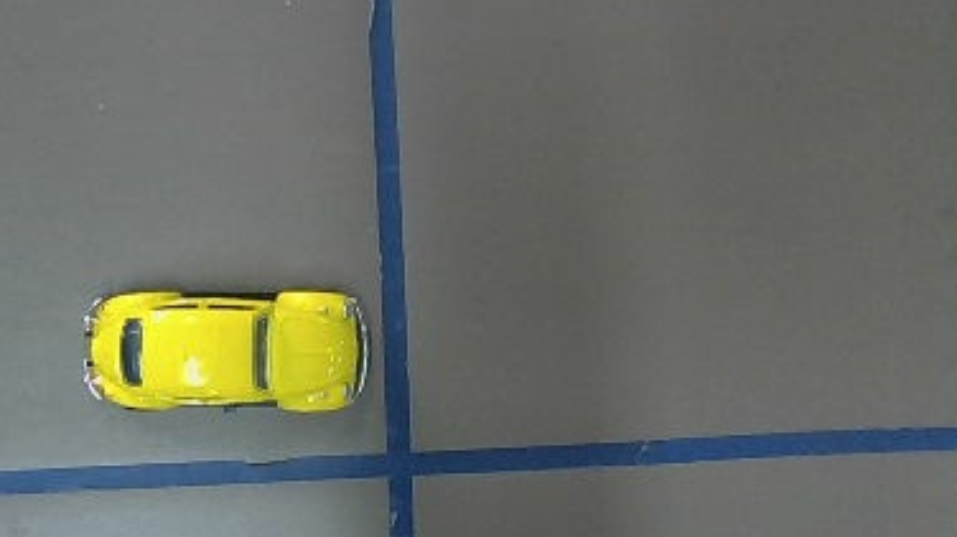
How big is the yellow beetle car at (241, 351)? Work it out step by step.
Real span ≈ 11.4 cm
Edges: (87, 351), (367, 351)
Apparent span = 367 - 87 = 280 px
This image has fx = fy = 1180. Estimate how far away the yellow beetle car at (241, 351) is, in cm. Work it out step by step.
Distance from the camera = focal length × real span / apparent span = 1180 × 11.4 / 280 = 48.0 cm
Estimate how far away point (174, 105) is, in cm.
48.7
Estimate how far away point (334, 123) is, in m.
0.487
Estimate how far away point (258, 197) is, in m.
0.489
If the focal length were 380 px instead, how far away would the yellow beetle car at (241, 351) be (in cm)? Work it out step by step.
Distance from the camera = focal length × real span / apparent span = 380 × 11.4 / 280 = 15.5 cm
